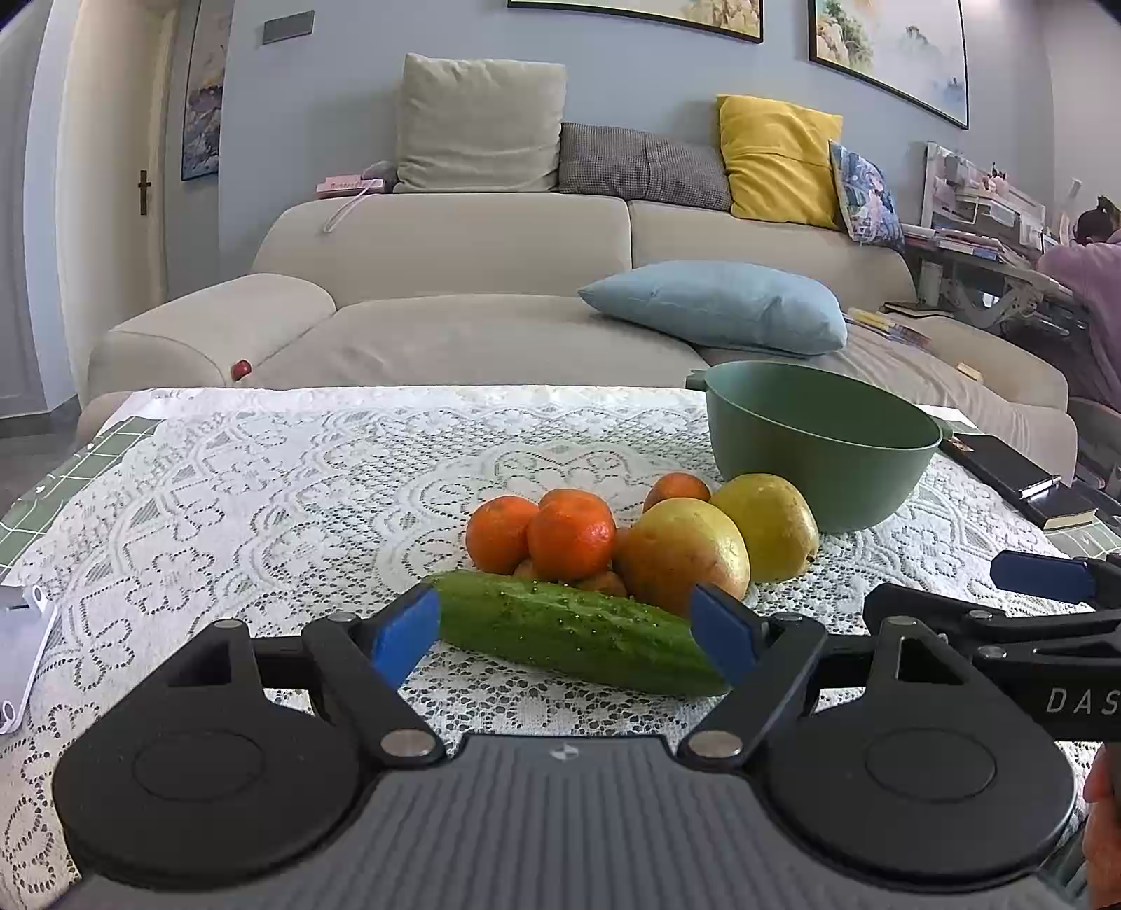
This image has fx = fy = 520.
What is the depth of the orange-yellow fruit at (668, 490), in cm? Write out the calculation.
Physical size ≈ 3.7 cm
Edges: (648, 494), (705, 484)
Size in the image = sqrt((705 - 648)^2 + (494 - 484)^2) = 58 px
Depth = focal length * physical size / size in the image = 520 * 3.7 / 58 = 33.2 cm
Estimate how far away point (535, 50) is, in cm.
116.1
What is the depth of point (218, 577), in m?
0.27
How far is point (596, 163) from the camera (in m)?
1.24
